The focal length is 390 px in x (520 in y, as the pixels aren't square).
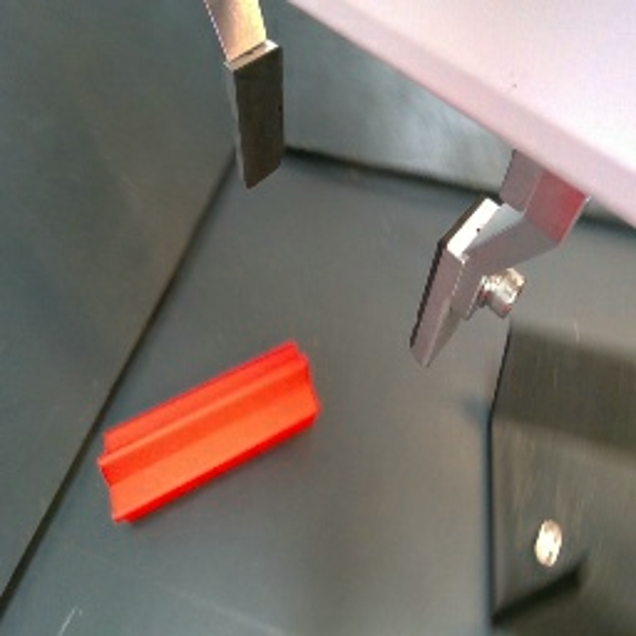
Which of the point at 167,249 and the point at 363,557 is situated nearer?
the point at 363,557

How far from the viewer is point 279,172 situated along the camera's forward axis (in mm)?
319

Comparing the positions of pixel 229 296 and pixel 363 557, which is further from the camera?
pixel 229 296

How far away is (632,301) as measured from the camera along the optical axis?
0.845 feet

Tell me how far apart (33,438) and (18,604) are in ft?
0.179

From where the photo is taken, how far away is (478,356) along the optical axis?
0.778ft

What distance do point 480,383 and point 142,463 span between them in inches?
7.30

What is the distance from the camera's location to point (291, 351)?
20.8cm

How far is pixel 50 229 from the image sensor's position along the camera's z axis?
8.08 inches

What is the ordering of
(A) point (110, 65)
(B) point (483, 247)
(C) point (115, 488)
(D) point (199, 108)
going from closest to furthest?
(B) point (483, 247), (C) point (115, 488), (A) point (110, 65), (D) point (199, 108)

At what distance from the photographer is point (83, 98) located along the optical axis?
0.753ft

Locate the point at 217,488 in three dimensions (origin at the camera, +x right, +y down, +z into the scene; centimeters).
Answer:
(-4.8, 6.4, 19.8)

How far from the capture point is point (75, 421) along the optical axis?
0.200 meters

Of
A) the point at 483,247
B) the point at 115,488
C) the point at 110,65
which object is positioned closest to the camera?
the point at 483,247

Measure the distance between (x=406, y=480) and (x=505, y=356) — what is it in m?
0.072

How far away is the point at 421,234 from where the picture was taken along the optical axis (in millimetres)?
286

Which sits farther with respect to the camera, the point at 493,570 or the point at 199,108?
the point at 199,108

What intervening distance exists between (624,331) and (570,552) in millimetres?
129

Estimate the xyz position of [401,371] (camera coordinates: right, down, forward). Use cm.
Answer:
(5.4, 2.3, 23.2)

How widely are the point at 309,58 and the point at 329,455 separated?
23.5cm

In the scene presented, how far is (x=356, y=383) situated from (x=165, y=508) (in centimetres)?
11.3

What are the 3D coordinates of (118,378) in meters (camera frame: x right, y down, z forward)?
(-0.110, 0.025, 0.221)

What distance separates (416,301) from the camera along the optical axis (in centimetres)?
25.7
